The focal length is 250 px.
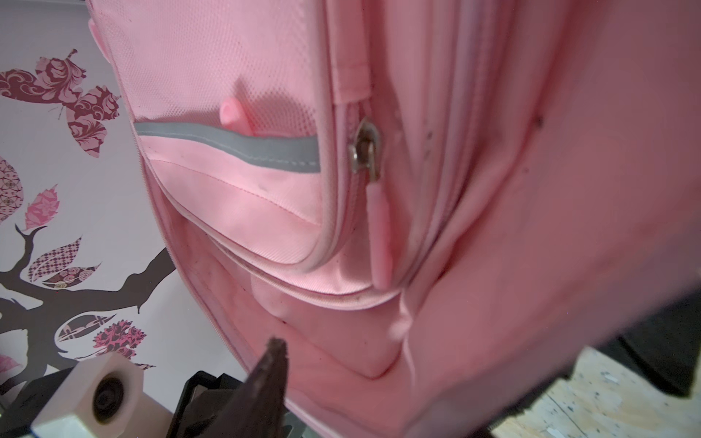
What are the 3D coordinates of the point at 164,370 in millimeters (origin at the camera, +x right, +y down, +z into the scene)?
(-405, 336, 558)

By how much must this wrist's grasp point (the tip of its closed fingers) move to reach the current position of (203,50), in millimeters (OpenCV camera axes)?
(-59, -109, 0)

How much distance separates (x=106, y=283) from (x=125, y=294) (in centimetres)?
3.9

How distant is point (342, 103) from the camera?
0.208 ft

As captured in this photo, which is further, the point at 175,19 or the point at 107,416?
the point at 107,416

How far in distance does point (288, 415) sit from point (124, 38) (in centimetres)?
19.8

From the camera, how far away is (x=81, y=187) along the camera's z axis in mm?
472

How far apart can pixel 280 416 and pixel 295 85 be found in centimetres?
8.5

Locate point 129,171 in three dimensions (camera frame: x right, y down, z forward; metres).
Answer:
(-0.447, -0.080, 0.513)

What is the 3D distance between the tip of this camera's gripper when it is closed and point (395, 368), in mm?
40

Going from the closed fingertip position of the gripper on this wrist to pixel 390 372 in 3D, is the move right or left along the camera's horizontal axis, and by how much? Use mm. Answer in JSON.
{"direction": "right", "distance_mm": 19}

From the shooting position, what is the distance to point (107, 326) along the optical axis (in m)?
0.498

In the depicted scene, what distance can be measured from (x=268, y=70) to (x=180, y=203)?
13.9cm

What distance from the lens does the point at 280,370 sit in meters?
0.067

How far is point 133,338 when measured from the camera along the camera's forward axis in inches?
20.58

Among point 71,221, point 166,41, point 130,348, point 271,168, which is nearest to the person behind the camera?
point 271,168

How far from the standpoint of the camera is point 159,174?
0.586 feet

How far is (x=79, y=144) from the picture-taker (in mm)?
469

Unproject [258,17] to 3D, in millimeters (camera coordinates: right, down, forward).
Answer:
(-25, -53, 72)

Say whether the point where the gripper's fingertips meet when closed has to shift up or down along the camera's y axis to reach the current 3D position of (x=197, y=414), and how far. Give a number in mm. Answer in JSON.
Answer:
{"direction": "down", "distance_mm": 75}

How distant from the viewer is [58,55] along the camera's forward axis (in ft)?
1.478

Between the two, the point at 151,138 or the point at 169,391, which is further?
the point at 169,391

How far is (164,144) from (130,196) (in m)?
0.490

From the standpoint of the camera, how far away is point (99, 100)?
48.4cm

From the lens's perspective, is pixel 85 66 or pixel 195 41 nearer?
pixel 195 41

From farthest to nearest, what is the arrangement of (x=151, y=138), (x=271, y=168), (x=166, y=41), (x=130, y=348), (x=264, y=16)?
(x=130, y=348), (x=151, y=138), (x=166, y=41), (x=271, y=168), (x=264, y=16)

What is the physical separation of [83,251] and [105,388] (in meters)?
0.512
